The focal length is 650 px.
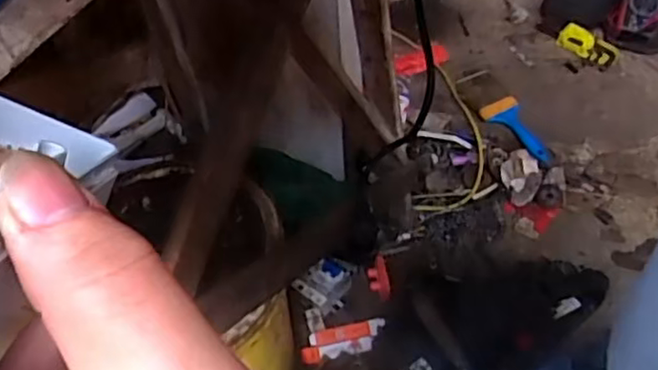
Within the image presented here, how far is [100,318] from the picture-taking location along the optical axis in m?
0.117

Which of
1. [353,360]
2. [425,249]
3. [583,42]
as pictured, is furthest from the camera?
[583,42]

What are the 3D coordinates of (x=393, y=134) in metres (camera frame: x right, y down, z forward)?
(0.090, -0.070, 0.904)

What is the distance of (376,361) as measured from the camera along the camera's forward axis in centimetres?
85.2

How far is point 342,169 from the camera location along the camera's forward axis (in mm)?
1115

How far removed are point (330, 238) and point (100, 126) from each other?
2.301 feet

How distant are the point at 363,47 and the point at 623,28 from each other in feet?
2.253

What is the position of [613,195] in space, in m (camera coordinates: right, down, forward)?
(0.490, 0.018, 1.119)

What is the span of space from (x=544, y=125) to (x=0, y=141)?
1.081 m

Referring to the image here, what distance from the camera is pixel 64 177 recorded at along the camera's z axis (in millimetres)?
129

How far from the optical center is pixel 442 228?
1.102m

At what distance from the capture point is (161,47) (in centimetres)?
102.0

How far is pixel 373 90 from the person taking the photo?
0.882m

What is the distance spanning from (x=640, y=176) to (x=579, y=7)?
39.0cm

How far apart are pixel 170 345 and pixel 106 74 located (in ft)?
3.259

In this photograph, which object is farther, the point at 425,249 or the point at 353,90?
the point at 425,249

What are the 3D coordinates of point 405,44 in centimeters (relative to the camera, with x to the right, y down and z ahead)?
(15.5, -28.5, 131.9)

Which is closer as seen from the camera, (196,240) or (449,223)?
(196,240)

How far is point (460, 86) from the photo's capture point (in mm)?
1204

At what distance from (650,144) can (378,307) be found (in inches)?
21.25

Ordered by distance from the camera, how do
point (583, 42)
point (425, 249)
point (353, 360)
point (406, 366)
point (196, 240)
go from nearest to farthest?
point (196, 240) < point (406, 366) < point (353, 360) < point (425, 249) < point (583, 42)

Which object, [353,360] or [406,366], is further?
[353,360]

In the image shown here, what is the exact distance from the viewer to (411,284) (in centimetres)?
81.8
